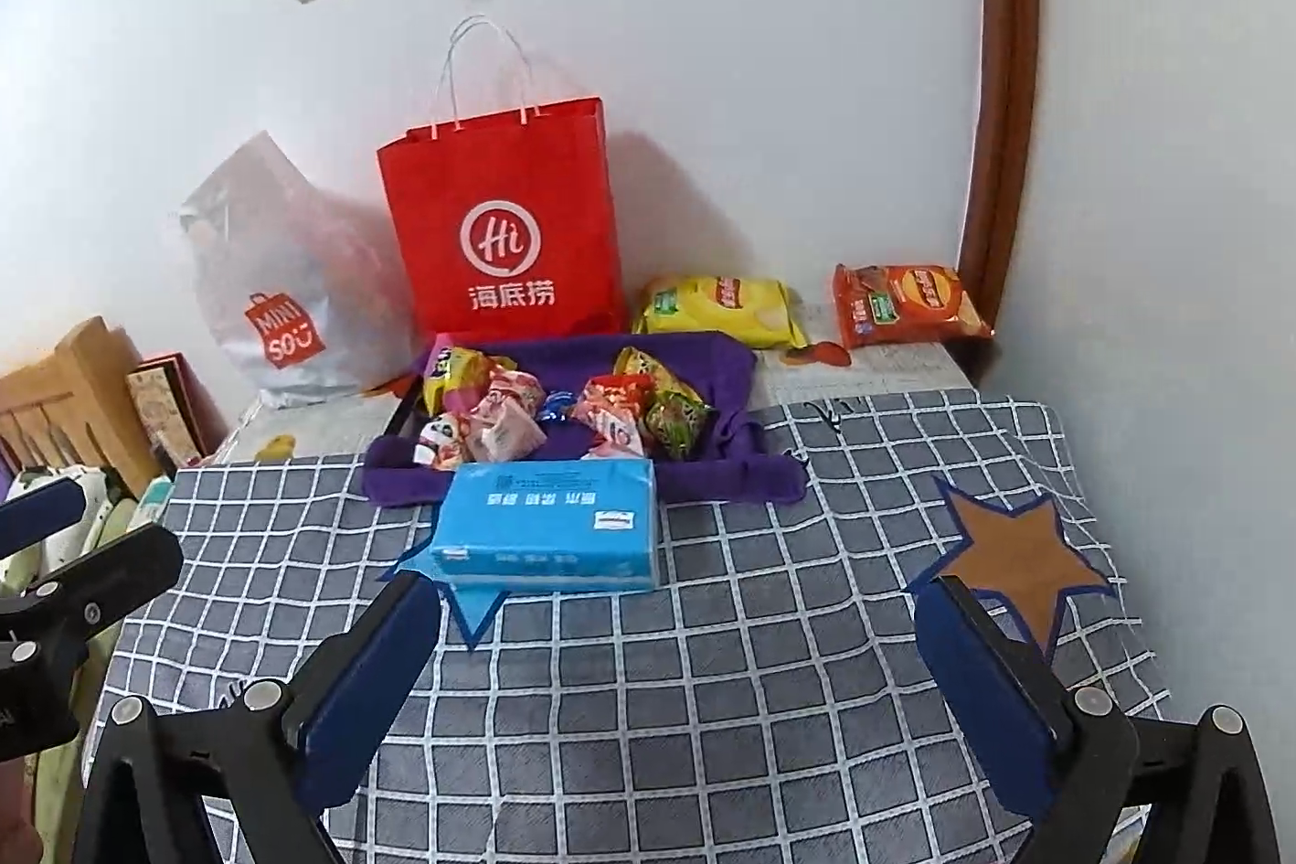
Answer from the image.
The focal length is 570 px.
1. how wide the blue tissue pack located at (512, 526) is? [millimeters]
~93mm
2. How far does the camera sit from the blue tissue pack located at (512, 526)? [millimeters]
~364mm
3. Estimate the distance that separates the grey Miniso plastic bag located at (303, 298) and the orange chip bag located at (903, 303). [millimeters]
~675mm
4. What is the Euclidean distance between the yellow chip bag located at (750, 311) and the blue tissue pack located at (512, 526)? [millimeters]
~371mm
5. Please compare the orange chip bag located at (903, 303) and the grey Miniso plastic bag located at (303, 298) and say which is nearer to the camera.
the grey Miniso plastic bag
